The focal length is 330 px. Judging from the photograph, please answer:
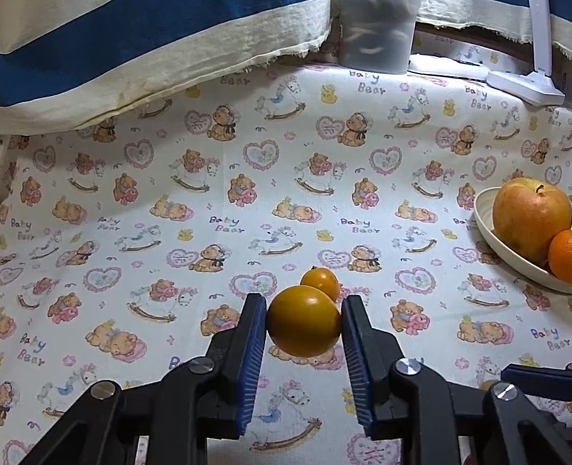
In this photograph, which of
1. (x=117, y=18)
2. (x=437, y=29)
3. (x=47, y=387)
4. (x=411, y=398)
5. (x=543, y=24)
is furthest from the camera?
(x=437, y=29)

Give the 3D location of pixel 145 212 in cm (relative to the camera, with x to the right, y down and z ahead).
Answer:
(-15.2, -2.0, 33.2)

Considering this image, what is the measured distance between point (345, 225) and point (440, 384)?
264mm

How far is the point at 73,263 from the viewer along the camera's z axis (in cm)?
26.3

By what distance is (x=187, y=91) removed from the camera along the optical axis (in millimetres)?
290

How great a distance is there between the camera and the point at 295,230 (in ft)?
1.040

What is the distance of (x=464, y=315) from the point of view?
0.727 feet

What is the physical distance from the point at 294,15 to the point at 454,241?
26.3cm

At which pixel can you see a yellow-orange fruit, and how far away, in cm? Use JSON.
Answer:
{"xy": [304, 327], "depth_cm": 11.1}

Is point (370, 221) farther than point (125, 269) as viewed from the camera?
Yes

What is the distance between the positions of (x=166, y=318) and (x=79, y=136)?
0.771 feet

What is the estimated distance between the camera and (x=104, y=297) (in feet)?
0.760

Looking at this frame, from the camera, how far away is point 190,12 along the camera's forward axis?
22.1 centimetres

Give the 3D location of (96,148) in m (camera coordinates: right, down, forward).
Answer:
(-0.209, -0.090, 0.311)

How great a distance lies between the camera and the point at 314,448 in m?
0.146

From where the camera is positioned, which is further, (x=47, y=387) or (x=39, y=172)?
(x=39, y=172)

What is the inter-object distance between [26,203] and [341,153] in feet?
1.238

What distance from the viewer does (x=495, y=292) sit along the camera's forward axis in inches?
9.47
